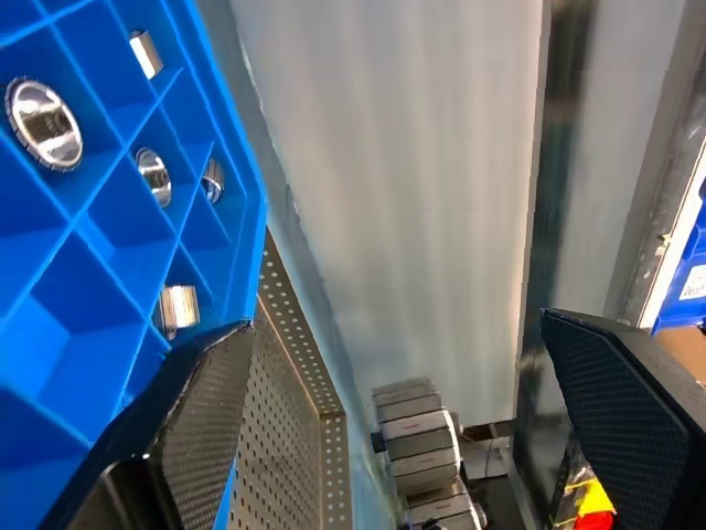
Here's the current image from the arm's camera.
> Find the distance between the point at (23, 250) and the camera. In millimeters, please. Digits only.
139
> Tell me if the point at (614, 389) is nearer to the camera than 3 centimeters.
No
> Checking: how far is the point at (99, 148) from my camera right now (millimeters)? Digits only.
184
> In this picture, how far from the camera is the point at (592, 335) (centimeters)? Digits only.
8.5
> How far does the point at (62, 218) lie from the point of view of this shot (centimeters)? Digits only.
14.6
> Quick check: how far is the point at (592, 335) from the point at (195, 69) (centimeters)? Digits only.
27.4
